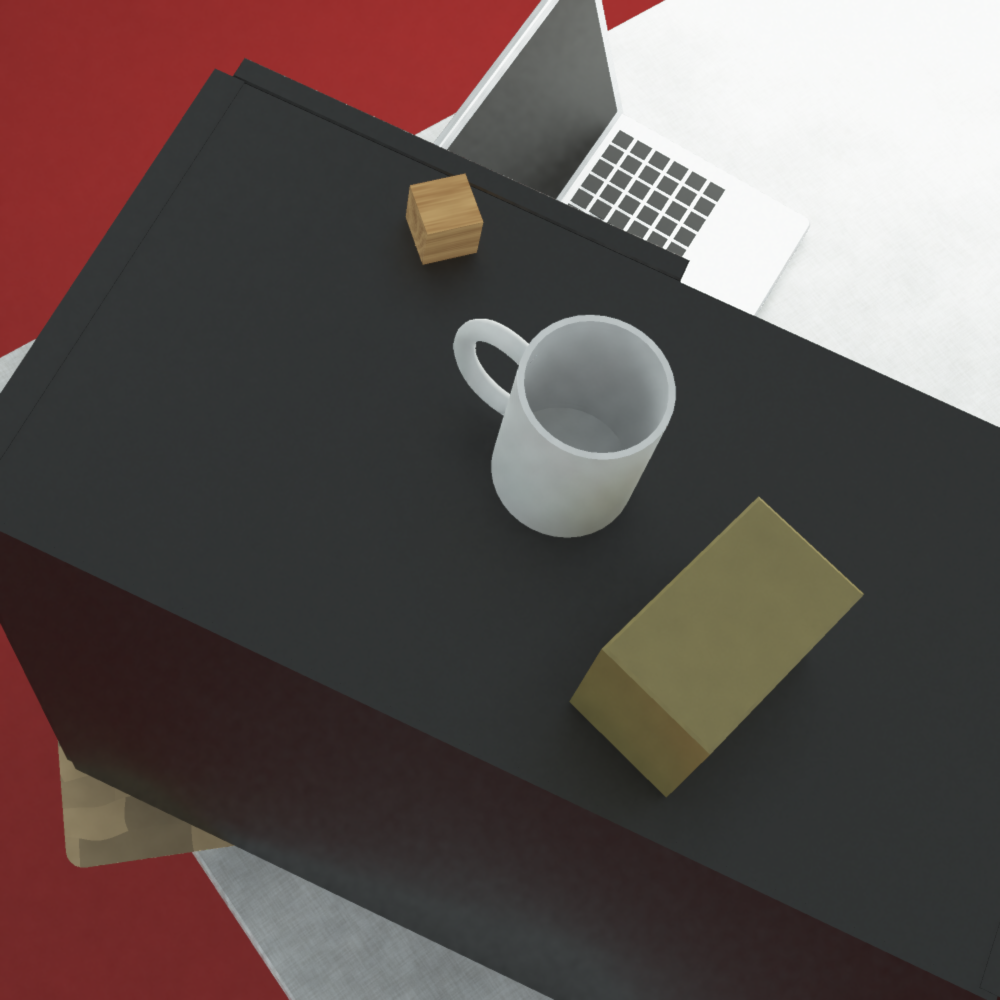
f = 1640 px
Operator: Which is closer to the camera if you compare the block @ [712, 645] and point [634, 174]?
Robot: block @ [712, 645]
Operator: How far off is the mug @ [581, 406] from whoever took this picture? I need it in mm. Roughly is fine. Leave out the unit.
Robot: 797
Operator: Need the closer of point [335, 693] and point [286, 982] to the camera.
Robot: point [335, 693]
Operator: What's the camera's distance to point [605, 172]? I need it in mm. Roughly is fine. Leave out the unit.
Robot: 1468
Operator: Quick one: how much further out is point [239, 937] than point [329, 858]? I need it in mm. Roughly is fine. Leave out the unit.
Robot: 701
